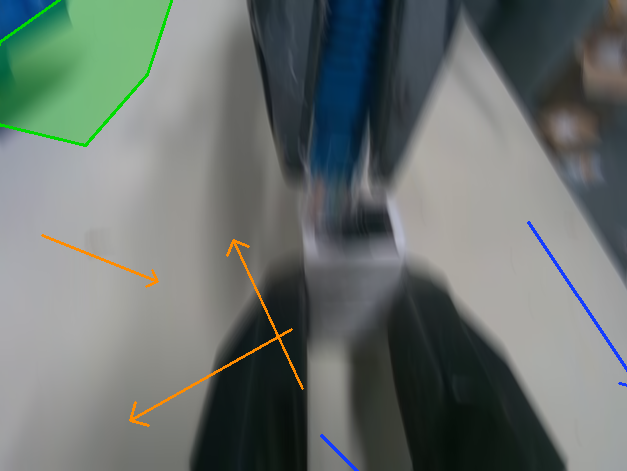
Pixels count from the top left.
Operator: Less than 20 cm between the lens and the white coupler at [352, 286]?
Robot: Yes
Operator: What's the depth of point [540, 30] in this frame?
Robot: 58.7 cm
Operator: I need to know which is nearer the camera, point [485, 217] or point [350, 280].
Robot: Point [350, 280]
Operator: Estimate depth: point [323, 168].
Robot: 7.0 cm
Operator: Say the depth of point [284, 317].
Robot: 7.1 cm
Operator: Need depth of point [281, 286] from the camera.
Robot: 8.0 cm
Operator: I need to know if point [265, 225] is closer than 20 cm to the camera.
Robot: Yes
